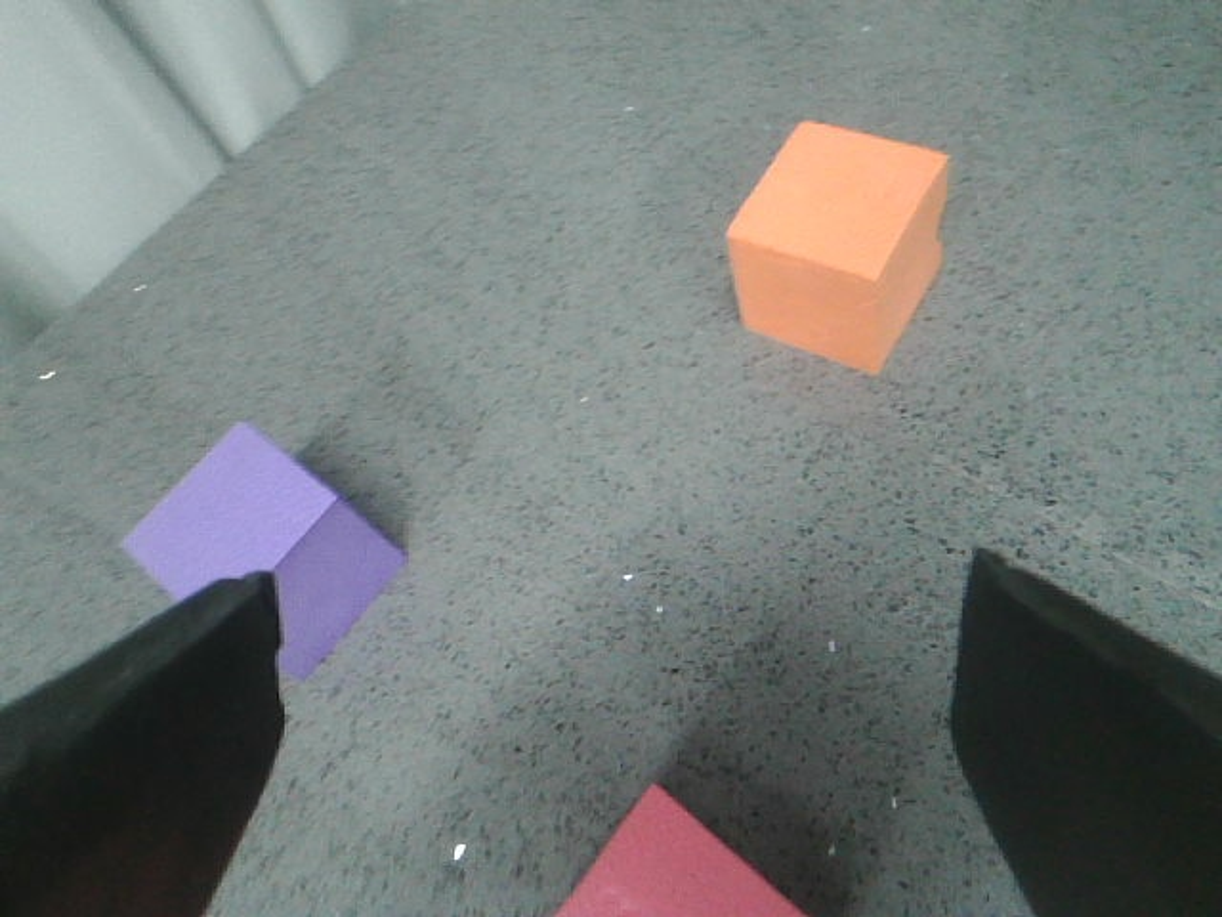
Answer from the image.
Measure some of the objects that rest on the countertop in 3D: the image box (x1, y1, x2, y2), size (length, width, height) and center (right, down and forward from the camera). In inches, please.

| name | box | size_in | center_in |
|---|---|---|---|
| orange cube | [727, 122, 949, 374] | [2.5, 2.4, 2.5] | [3.5, -3.0, 14.1] |

